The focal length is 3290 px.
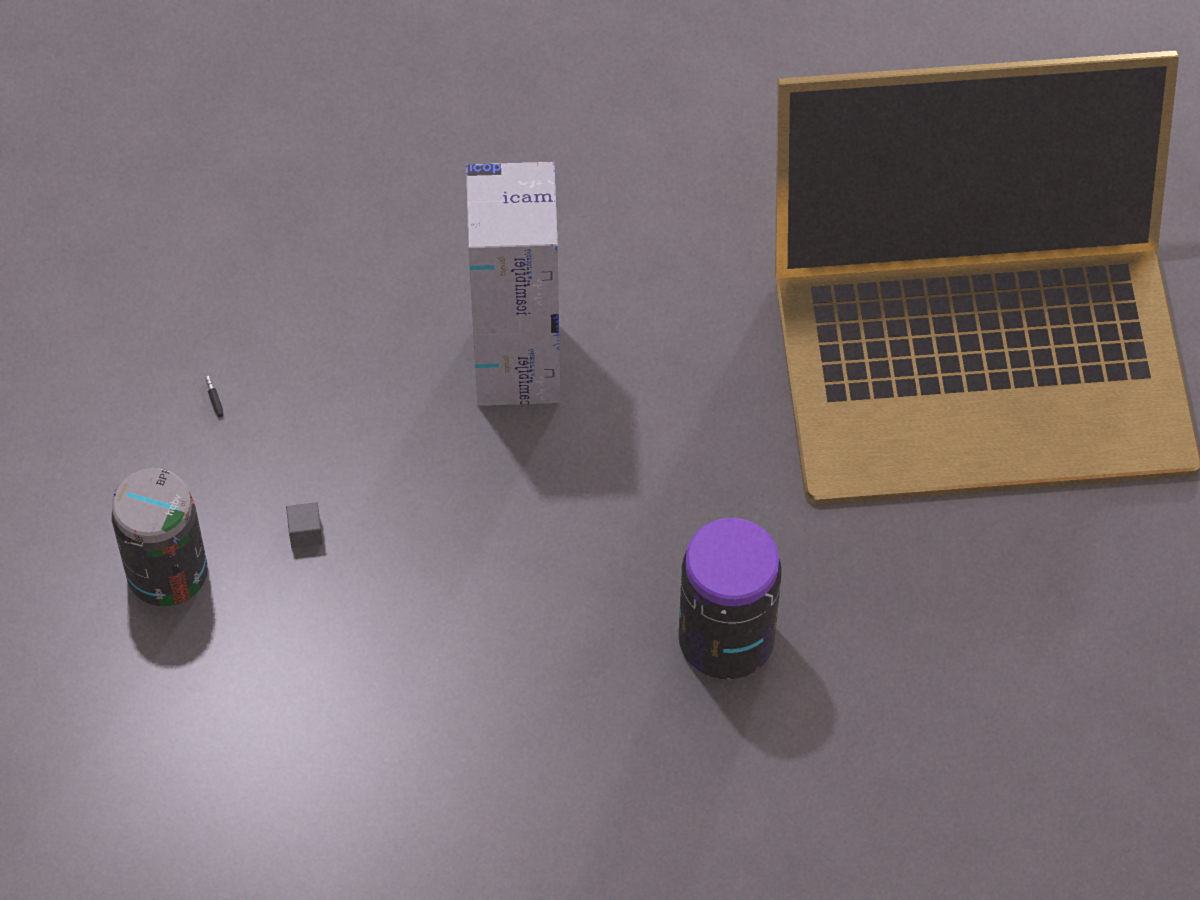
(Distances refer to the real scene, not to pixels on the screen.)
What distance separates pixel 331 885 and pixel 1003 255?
766mm

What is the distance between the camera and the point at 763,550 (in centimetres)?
243.2

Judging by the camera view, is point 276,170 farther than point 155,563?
Yes

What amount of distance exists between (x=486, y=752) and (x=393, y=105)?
61.5 cm

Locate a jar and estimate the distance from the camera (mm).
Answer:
[729,598], 2414 mm

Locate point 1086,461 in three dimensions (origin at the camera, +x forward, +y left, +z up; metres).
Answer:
(2.612, -0.387, -0.009)

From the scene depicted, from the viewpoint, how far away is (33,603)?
2.559 m

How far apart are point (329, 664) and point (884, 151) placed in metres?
0.601

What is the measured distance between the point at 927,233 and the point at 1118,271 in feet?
0.536

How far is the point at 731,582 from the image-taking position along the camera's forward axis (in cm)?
241.9

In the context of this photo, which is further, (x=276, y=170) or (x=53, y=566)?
(x=276, y=170)

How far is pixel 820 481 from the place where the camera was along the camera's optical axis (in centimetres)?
260.2

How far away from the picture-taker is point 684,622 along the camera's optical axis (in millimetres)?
2486

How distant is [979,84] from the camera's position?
2.589 m

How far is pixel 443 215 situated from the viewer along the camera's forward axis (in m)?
2.747

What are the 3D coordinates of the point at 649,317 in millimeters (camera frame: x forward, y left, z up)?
(2695, -41, 109)

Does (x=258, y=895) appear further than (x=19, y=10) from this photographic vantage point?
No

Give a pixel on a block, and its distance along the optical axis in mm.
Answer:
(304, 525), 2566 mm

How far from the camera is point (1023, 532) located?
259.3cm
